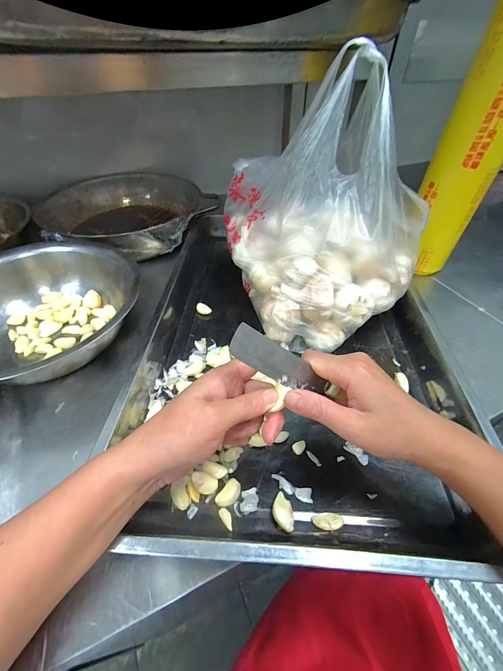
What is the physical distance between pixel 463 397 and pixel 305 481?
206mm

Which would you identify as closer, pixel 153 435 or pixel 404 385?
pixel 153 435

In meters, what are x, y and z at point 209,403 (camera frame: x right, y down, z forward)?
(-0.030, 0.049, 0.206)

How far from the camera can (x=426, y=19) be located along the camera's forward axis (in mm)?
669

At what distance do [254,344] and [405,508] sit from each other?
233 millimetres

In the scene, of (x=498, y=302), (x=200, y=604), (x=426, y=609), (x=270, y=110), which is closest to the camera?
(x=426, y=609)

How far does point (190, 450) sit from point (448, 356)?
13.40 inches

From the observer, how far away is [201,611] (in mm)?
807

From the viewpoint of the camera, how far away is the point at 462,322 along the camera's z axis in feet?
1.532

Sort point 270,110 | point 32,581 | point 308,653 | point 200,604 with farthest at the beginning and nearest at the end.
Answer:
point 270,110 → point 200,604 → point 308,653 → point 32,581

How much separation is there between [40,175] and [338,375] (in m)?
1.146

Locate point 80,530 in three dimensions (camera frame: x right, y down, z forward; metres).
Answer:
(-0.113, 0.129, 0.189)

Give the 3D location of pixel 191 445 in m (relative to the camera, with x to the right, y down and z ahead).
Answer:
(-0.040, 0.074, 0.191)

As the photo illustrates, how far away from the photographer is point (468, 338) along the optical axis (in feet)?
1.460

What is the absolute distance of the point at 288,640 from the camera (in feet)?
1.191

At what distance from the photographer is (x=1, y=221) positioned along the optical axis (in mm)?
607

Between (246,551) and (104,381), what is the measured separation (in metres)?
0.280

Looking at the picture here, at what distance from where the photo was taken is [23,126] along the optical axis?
2.757 feet

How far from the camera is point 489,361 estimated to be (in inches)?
16.24

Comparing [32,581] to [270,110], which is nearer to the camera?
[32,581]

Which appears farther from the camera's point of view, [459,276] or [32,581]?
[459,276]

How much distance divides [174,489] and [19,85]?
114.4 centimetres

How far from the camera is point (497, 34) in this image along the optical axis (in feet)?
1.177
